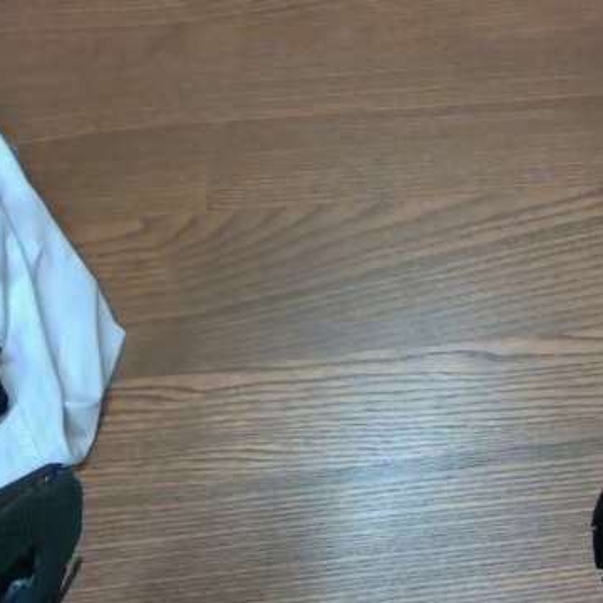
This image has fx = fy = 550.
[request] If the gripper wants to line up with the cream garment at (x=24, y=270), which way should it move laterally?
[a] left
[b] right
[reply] a
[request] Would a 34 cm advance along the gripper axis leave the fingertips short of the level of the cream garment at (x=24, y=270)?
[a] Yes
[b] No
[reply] b
